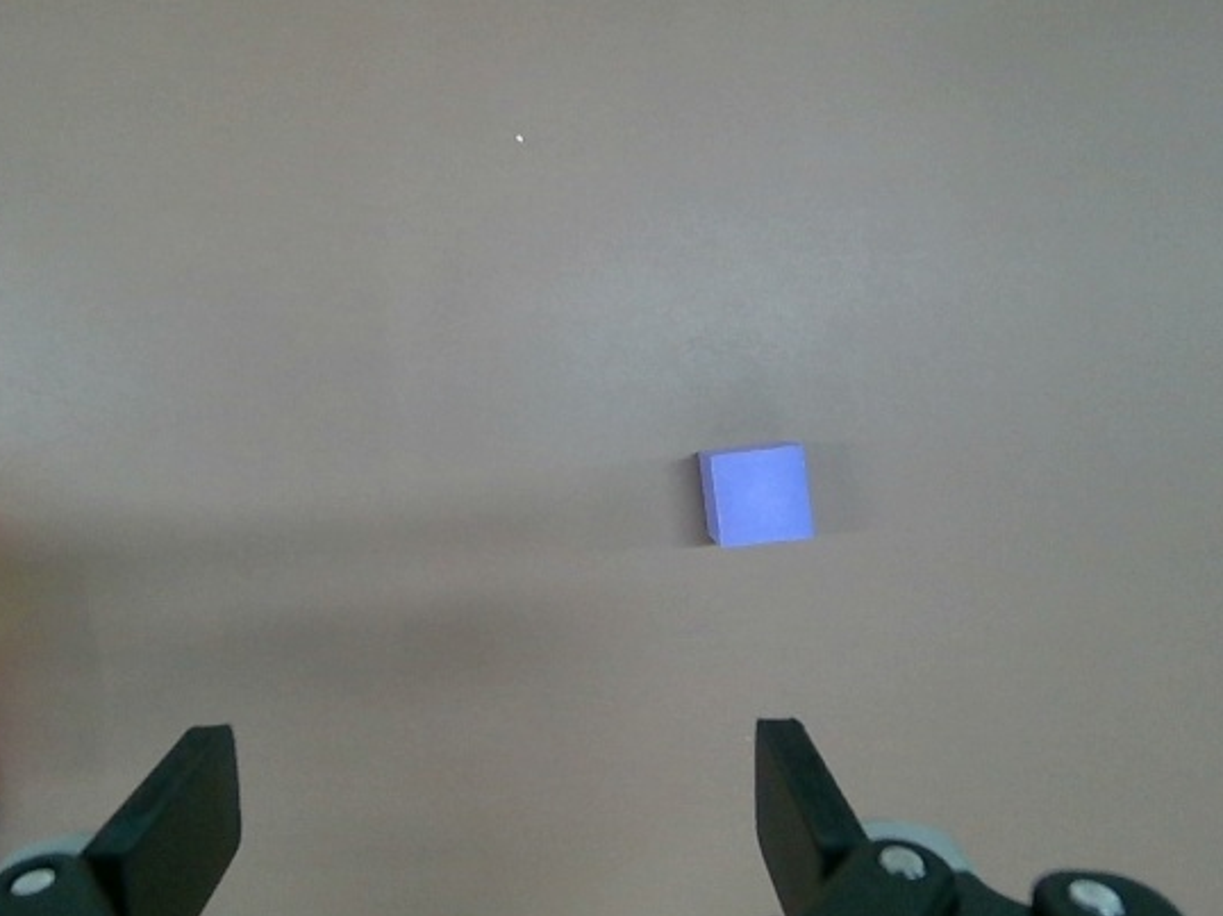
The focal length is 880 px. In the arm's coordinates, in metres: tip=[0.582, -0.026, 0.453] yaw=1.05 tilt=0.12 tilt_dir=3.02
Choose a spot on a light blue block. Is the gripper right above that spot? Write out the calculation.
Light blue block: at (755, 487)
Going straight down, the gripper lands at: (566, 499)
Error right in the picture ≈ 0.123 m
Error up in the picture ≈ 0.011 m
Picture right, in the arm's axes = (cos(yaw), sin(yaw)) = (cos(1.05), sin(1.05)) = (0.498, 0.867)
Picture up, in the arm's axes = (-sin(yaw), cos(yaw)) = (-0.867, 0.498)
Move = error right × picture right + error up × picture up = 0.123 × (0.498, 0.867) + 0.011 × (-0.867, 0.498) = (0.052, 0.112) m
Target = tip + move = (0.582, -0.026) + (0.052, 0.112) = (0.634, 0.086) m
Length of the move = √(0.052² + 0.112²) = 0.123 m
Lined up (within 0.02 m)? 0.123 ≥ 0.02, so no
